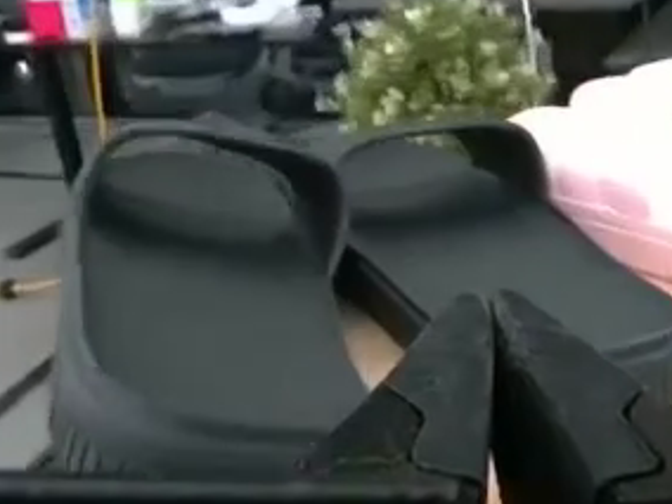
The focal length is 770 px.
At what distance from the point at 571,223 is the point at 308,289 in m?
0.11

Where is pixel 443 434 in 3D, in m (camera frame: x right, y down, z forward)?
(0.009, 0.015, 0.066)

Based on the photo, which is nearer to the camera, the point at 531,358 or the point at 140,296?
the point at 531,358

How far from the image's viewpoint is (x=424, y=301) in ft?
0.85

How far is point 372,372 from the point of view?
274 millimetres

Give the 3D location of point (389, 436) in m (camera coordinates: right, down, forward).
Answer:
(0.005, 0.015, 0.066)

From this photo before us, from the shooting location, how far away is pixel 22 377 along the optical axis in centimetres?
224.5

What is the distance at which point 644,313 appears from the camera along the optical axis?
225 mm

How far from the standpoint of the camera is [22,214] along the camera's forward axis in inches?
131.43

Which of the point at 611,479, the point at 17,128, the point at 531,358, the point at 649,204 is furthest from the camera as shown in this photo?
the point at 17,128

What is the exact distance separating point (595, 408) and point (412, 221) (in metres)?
0.26

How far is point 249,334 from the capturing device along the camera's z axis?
0.694ft

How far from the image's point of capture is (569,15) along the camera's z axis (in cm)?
98.3

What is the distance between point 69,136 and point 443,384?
3303 mm

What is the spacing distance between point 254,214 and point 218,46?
2048 millimetres

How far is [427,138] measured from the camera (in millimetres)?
401

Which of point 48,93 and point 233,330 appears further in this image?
point 48,93
